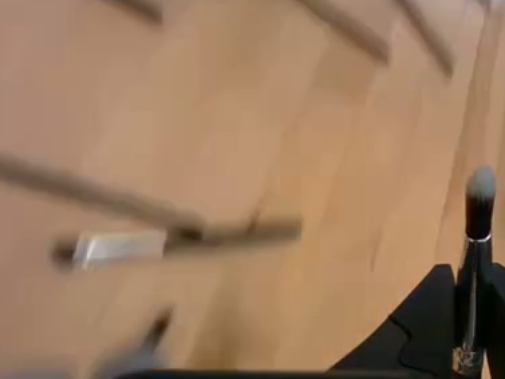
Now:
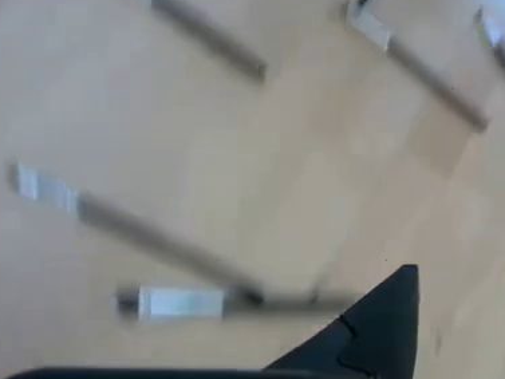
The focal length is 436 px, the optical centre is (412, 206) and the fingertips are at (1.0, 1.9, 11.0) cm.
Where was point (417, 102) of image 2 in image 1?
[319, 38]
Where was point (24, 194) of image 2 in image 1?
out of view
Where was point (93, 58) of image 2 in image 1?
out of view
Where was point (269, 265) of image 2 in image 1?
[203, 203]
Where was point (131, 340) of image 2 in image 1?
[72, 286]
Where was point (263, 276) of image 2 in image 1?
[198, 213]
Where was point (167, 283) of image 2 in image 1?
[102, 230]
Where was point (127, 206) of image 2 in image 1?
[43, 161]
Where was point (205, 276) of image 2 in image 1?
[140, 219]
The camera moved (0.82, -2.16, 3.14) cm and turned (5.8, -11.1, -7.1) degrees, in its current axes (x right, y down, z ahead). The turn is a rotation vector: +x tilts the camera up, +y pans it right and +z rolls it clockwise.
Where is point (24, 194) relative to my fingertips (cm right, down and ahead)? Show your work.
Match in image 1: out of view, so can't triangulate
Depth by eye ≈ 22.2 cm
Right of the camera ≈ -20.0 cm
Down from the camera ≈ -0.6 cm
Offset = (right, down, depth) - fingertips = (-20.0, -0.6, 22.2) - (1.0, 1.9, 11.0) = (-21.0, -2.5, 11.2) cm
Would the fingertips close on that exact spot? no
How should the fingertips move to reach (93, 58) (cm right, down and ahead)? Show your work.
Match in image 1: out of view, so can't triangulate
Depth by eye ≈ 25.5 cm
Right of the camera ≈ -19.0 cm
Down from the camera ≈ -8.8 cm
Offset = (right, down, depth) - fingertips = (-19.0, -8.8, 25.5) - (1.0, 1.9, 11.0) = (-20.0, -10.7, 14.5) cm
Would the fingertips close on that exact spot? no
